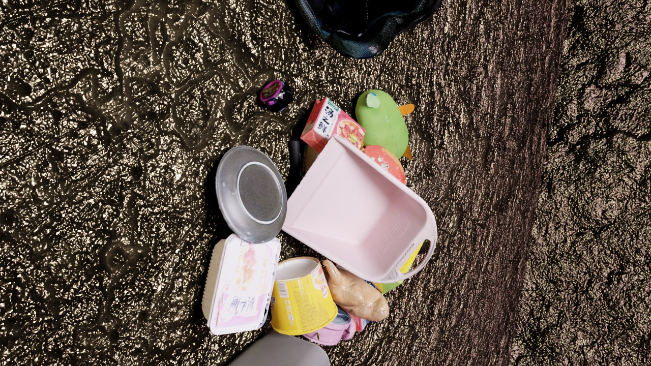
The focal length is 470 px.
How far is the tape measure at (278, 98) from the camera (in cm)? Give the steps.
Endpoints: (263, 105), (288, 85)
Actual size: about 5.9 cm
Size in the image = sqrt((288 - 263)^2 + (105 - 85)^2) = 32 px
Depth = focal length * actual size / size in the image = 470 * 5.9 / 32 = 86.7 cm
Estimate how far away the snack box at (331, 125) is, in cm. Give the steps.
Endpoints: (313, 106), (362, 147)
Actual size: about 12.9 cm
Size in the image = sqrt((362 - 313)^2 + (147 - 106)^2) = 64 px
Depth = focal length * actual size / size in the image = 470 * 12.9 / 64 = 94.7 cm
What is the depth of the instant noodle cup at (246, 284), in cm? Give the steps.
Endpoints: (235, 234), (214, 334)
Actual size: about 18.4 cm
Size in the image = sqrt((235 - 214)^2 + (334 - 234)^2) = 102 px
Depth = focal length * actual size / size in the image = 470 * 18.4 / 102 = 84.8 cm
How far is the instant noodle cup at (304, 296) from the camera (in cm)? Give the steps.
Endpoints: (304, 256), (304, 334)
Actual size: about 15.6 cm
Size in the image = 334 - 256 = 78 px
Depth = focal length * actual size / size in the image = 470 * 15.6 / 78 = 94.0 cm
